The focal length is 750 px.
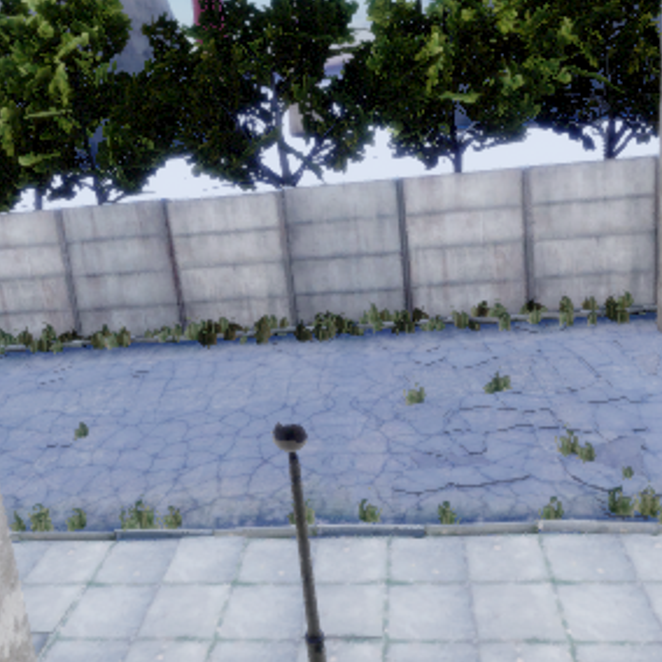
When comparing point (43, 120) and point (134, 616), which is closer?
point (134, 616)

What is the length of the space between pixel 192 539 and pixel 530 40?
56.2 ft

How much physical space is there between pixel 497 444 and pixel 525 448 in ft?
1.53

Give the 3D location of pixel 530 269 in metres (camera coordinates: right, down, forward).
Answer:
(4.92, -1.63, 18.72)

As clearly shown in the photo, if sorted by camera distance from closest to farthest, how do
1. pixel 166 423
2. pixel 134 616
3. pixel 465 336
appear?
pixel 134 616, pixel 166 423, pixel 465 336

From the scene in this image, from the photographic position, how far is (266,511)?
11.6 m

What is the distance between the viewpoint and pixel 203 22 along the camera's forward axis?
20.1 metres

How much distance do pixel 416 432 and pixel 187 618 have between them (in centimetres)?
557

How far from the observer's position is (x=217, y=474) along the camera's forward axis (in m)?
12.8

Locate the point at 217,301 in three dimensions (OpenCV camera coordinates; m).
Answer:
(-3.05, -0.86, 19.76)

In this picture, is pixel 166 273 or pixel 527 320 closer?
pixel 527 320

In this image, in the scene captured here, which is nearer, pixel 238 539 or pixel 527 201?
pixel 238 539

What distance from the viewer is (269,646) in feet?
29.1

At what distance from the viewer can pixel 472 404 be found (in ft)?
47.3

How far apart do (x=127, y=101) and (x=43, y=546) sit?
14.8 m

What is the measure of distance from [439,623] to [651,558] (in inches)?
115

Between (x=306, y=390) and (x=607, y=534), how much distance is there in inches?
279

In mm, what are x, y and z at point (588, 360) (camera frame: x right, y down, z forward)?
(5289, 516, 15799)

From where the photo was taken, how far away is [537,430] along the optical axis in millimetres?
13288

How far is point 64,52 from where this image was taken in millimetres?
20736

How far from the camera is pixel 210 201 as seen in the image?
1871 cm

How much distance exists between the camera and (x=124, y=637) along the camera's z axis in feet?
30.2

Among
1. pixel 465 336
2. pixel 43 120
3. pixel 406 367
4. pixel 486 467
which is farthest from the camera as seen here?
pixel 43 120
